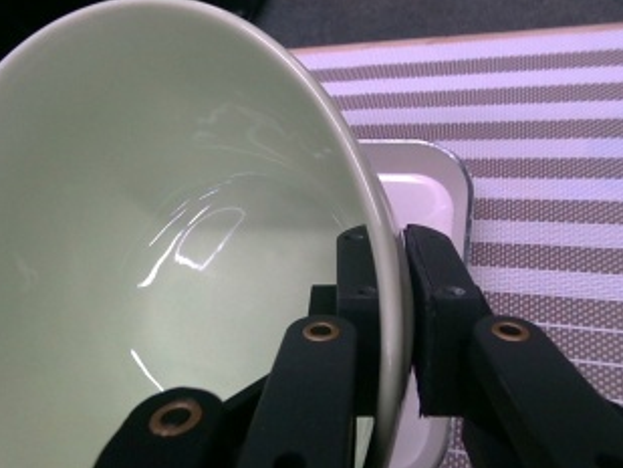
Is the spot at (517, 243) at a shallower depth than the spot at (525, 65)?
Yes.
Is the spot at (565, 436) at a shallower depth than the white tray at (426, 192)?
Yes.
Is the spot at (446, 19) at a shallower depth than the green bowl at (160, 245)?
No.
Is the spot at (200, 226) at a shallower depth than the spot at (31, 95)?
No.
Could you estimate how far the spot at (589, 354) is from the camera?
Roughly 153 mm.
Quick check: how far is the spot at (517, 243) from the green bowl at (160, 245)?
Roughly 149 mm.
